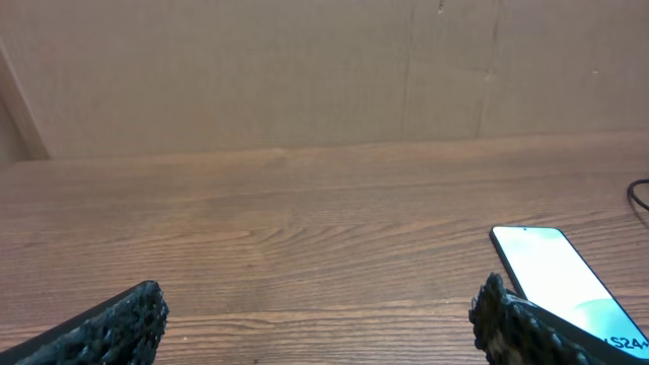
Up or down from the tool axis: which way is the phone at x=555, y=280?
down
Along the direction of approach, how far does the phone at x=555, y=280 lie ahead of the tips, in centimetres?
16.4 centimetres
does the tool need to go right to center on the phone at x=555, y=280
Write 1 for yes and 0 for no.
1
